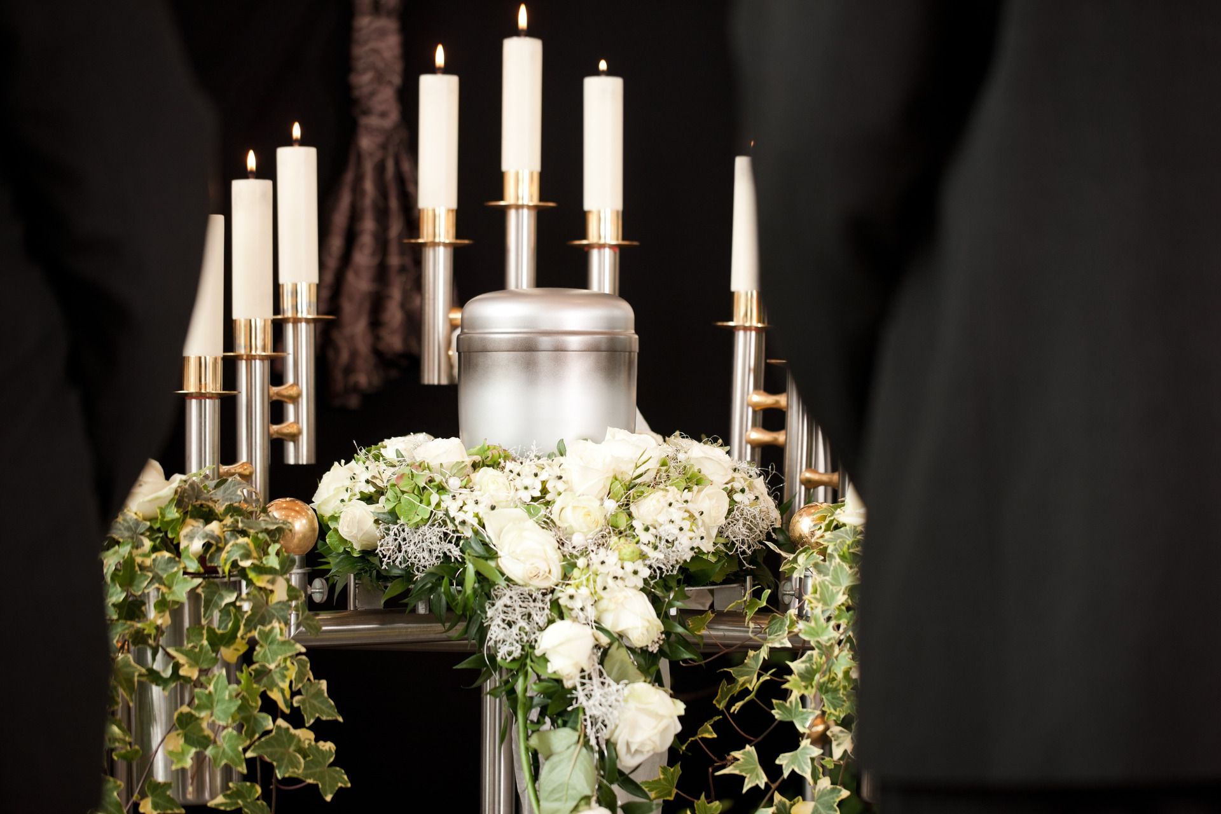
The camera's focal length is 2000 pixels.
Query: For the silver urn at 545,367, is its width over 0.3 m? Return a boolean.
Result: False
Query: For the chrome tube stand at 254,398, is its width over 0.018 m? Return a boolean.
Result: True
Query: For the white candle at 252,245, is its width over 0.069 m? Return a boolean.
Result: False
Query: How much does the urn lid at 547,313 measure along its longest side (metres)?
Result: 0.18
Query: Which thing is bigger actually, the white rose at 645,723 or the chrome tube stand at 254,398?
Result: chrome tube stand
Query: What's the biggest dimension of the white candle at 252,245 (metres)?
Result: 0.19
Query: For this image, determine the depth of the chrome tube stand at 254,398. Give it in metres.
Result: 2.32
